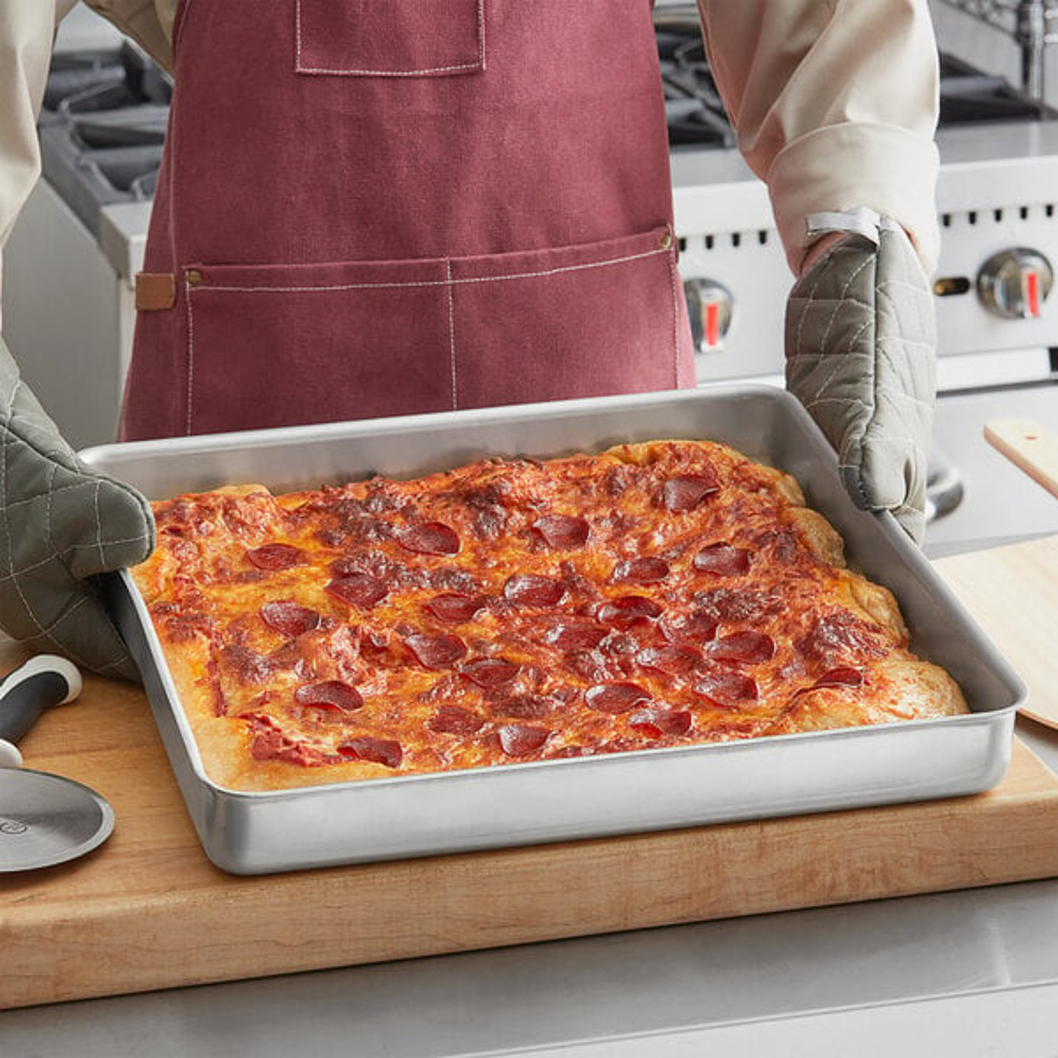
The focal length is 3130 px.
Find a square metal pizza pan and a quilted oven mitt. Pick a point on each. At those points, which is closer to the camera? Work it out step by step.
Square metal pizza pan: at (610, 774), depth ~ 146.3 cm
Quilted oven mitt: at (868, 358), depth ~ 178.3 cm
Compare the depths: 146.3 < 178.3
Answer: square metal pizza pan
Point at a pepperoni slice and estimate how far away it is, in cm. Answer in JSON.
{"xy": [330, 695], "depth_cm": 157.5}
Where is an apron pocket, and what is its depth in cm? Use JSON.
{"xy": [314, 344], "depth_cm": 199.2}
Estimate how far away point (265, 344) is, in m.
1.992
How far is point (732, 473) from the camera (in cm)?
179.6
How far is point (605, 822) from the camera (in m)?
1.476
